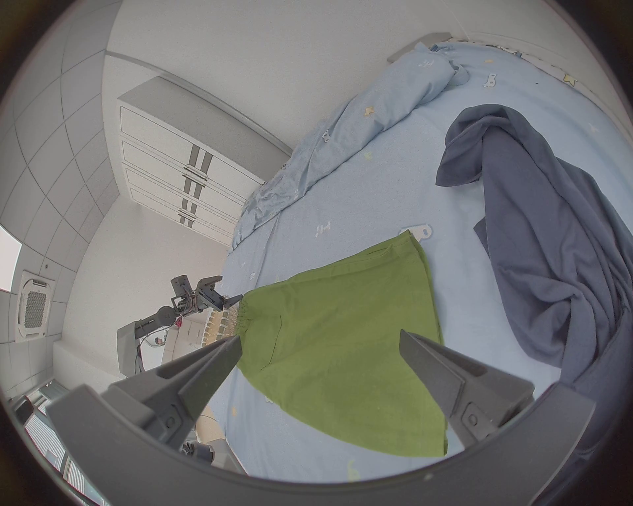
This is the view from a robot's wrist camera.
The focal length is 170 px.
**What's the distance to the surface at (264, 250) from the camera position?**
The estimated depth of the surface at (264, 250) from the camera is 25.7in.

**Between the surface at (231, 156) and the surface at (335, 169), what's the distance?**
Measured in 3D, the distance from the surface at (231, 156) to the surface at (335, 169) is 42.1in.

**Of the two, the surface at (433, 319) and the surface at (431, 137), which is closest to the camera?**
Looking at the surface at (433, 319) and the surface at (431, 137), the camera sits closer to the surface at (433, 319).

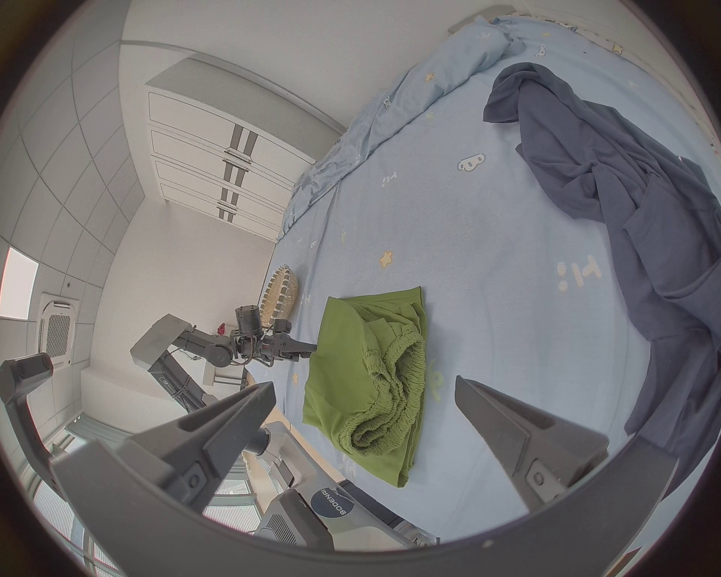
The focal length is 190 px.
**What's the distance to the surface at (358, 149) from the camera position?**
The estimated depth of the surface at (358, 149) from the camera is 24.6in.

**Between the surface at (415, 375) and the surface at (358, 149), what's the distance?**
Measured in 3D, the distance from the surface at (415, 375) to the surface at (358, 149) is 29.2in.

**Of the two, the surface at (187, 248) and the surface at (415, 375), which is closest to the camera?**
Looking at the surface at (187, 248) and the surface at (415, 375), the camera sits closer to the surface at (415, 375).

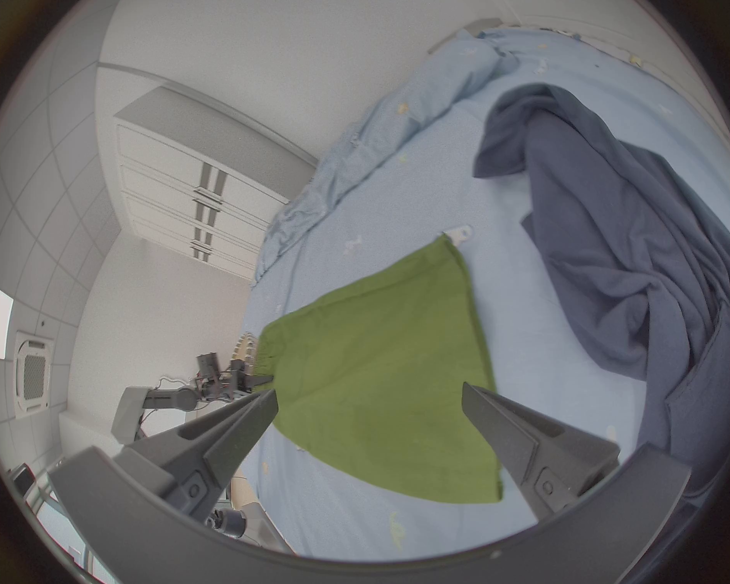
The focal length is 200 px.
**What's the distance to the surface at (424, 363) from the camera position?**
The estimated depth of the surface at (424, 363) from the camera is 7.3in.

**Between the surface at (264, 468) and the surface at (500, 286), what's the distance?**
Measured in 3D, the distance from the surface at (264, 468) to the surface at (500, 286) is 25.7in.

**Of the two, the surface at (336, 384) and the surface at (354, 149), which is closest to the camera?**
Looking at the surface at (336, 384) and the surface at (354, 149), the camera sits closer to the surface at (336, 384).

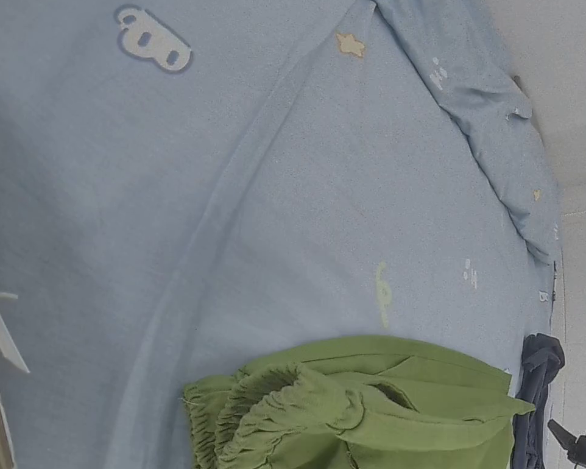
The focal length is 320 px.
**What's the distance to the surface at (312, 95) from the camera position?**
The estimated depth of the surface at (312, 95) from the camera is 9.7in.

**Between the surface at (395, 250) and the surface at (354, 327), what's the distance?**
Measured in 3D, the distance from the surface at (395, 250) to the surface at (354, 327) is 3.5in.

**Of the two, the surface at (198, 345) and the surface at (341, 309), which is closest to the camera?**
Looking at the surface at (198, 345) and the surface at (341, 309), the camera sits closer to the surface at (198, 345).

